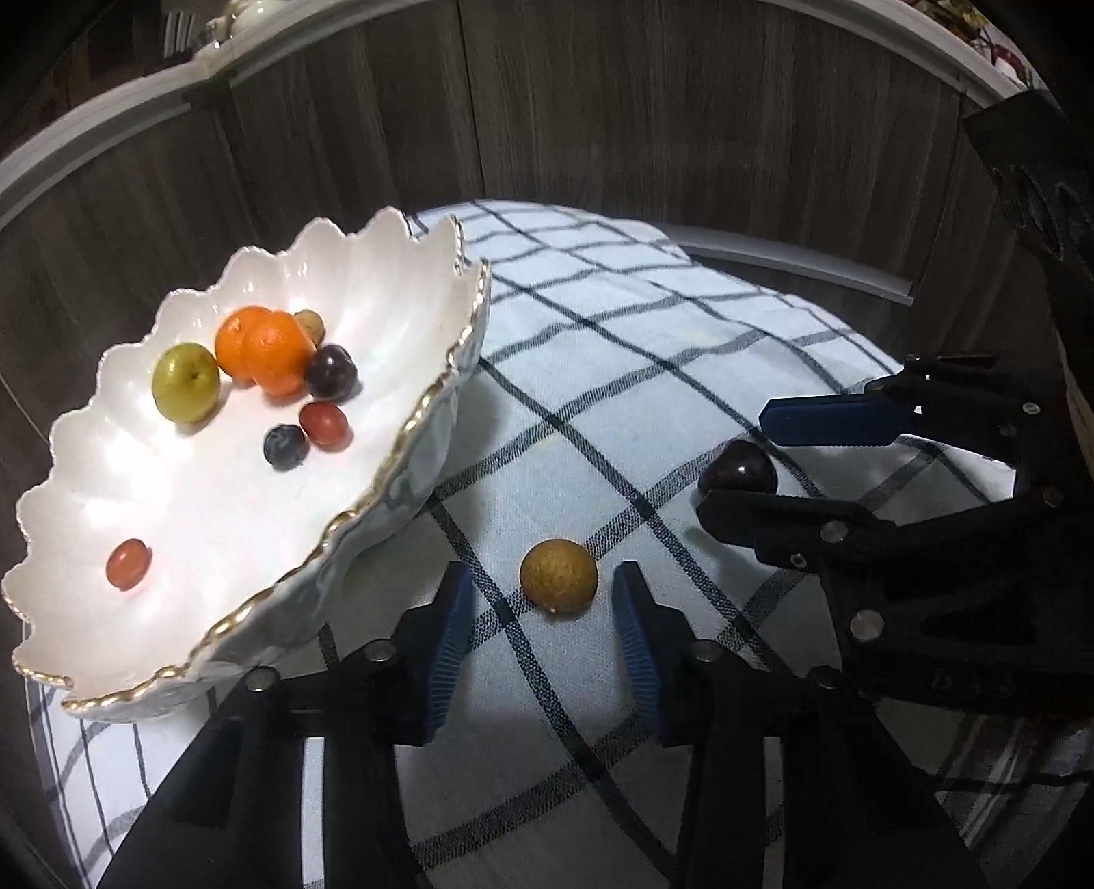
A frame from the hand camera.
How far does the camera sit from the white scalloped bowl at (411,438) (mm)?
83 mm, roughly.

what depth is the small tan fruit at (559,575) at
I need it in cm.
The depth is 11.4 cm.

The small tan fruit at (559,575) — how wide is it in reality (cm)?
Close to 2.3 cm.

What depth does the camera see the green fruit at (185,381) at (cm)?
The camera is 16.8 cm from the green fruit at (185,381).

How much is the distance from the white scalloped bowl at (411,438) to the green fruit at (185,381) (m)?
It's about 0.195 m.

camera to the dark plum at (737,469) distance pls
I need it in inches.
I'd estimate 5.0 in.

